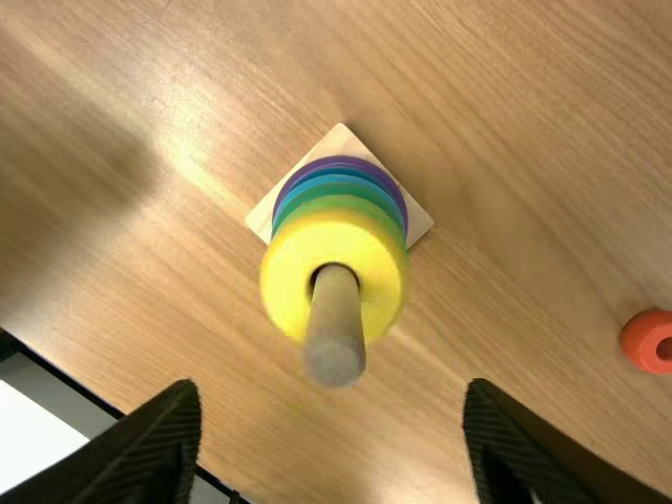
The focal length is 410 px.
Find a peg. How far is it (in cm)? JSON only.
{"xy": [336, 331], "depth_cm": 9.1}
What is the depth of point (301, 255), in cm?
13.1
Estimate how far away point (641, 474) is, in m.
0.316
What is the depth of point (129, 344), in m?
0.292
